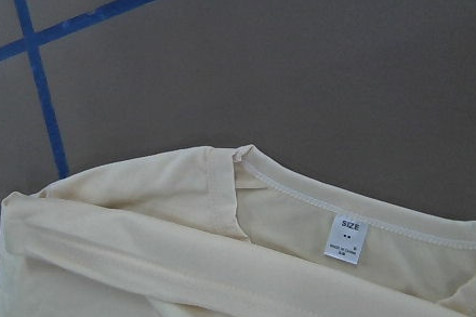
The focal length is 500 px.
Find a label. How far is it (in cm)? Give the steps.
Pixel: (347, 233)
Opposite edges: (340, 258), (353, 218)
Apparent size = √((353 − 340)² + (258 − 218)²) = 42 px
Physical size ≈ 2.6 cm
Distance from the camera = focal length × physical size ÷ apparent size = 500 × 2.6 ÷ 42 = 31.0 cm
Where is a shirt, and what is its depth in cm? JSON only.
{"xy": [201, 279], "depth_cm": 32.4}
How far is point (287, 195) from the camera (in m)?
0.314
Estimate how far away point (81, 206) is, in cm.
34.5
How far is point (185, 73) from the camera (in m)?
0.327
